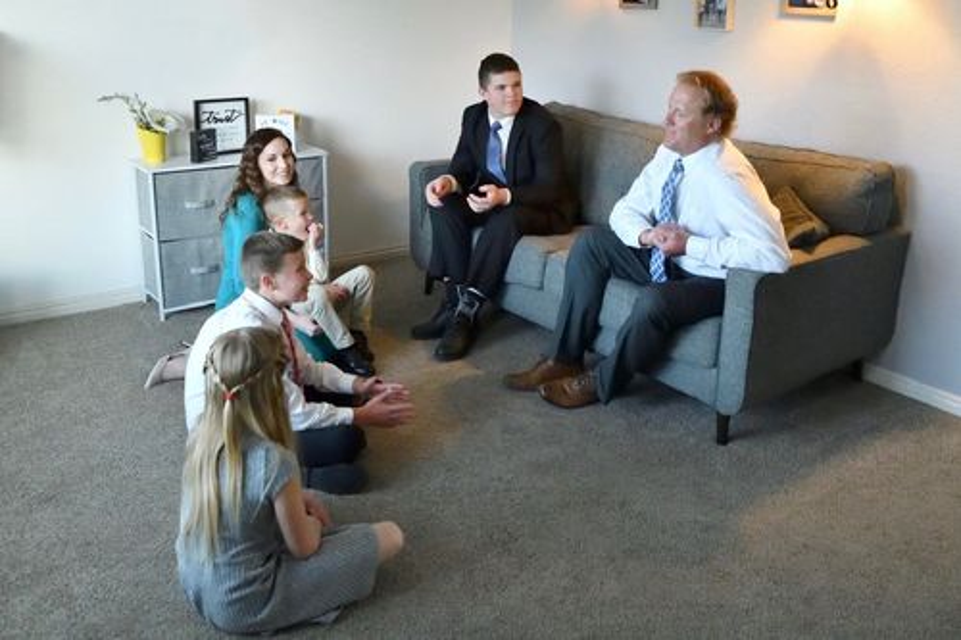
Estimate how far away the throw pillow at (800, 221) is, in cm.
324.4
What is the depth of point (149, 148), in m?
3.877
